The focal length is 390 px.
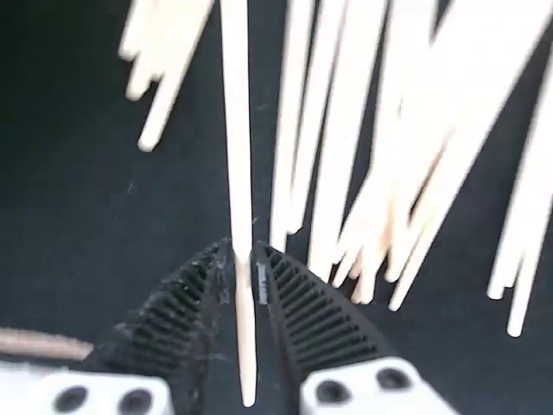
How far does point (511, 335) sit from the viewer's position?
7.91 inches

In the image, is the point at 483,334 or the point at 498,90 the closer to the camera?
the point at 498,90

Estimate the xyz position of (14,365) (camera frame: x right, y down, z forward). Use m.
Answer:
(-0.112, 0.071, 0.170)

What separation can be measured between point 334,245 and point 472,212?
6.4 cm

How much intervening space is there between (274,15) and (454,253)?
0.13 metres

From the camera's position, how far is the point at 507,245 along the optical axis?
18.3 cm

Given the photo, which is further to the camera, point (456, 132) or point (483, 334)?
point (483, 334)

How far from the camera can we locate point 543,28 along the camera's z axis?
5.90 inches

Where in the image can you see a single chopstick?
(234, 130)

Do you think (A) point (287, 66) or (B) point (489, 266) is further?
(B) point (489, 266)

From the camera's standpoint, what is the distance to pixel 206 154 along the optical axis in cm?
15.4

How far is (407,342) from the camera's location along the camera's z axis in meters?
0.20

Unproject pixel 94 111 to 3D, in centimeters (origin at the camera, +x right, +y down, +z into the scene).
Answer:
(-6.5, -3.3, 14.5)

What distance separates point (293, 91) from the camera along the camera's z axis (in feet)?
0.49

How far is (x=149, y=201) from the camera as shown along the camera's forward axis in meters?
0.16

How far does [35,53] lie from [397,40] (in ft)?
0.42

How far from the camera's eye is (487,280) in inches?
7.42

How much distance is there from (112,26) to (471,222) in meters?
0.17
